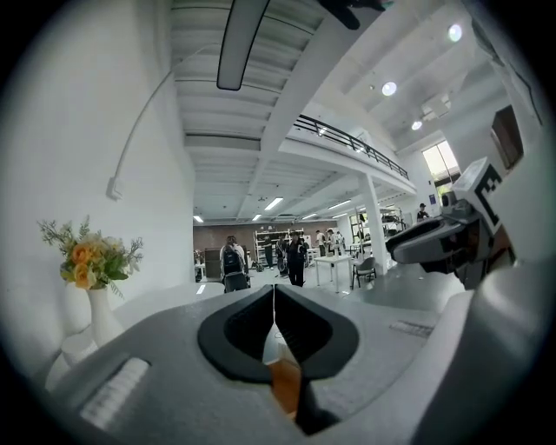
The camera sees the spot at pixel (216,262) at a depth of 2.5m.
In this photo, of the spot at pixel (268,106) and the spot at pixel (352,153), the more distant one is the spot at pixel (352,153).
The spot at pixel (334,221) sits 5.9m from the camera.
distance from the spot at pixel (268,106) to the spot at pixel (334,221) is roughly 5.6m
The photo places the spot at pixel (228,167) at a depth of 2.6m.
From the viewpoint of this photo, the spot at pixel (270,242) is 5.2m away.
